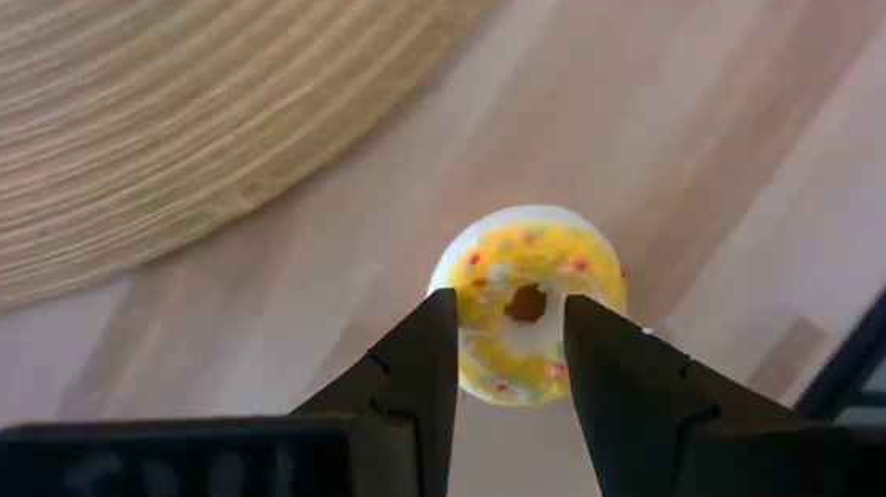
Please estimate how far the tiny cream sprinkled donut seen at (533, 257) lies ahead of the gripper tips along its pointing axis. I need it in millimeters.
Close to 11 mm.
